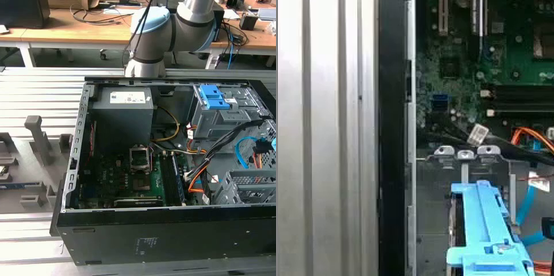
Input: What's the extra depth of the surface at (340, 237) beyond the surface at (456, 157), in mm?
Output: 158 millimeters
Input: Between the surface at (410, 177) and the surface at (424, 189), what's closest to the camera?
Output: the surface at (410, 177)
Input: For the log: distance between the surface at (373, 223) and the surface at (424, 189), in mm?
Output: 69 millimeters
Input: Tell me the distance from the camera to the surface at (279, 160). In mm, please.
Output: 516 millimeters
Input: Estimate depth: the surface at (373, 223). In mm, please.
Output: 502 millimeters
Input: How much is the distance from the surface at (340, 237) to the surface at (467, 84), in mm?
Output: 219 millimeters
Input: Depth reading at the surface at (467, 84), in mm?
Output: 492 millimeters
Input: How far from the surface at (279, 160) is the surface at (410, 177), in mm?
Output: 235 millimeters
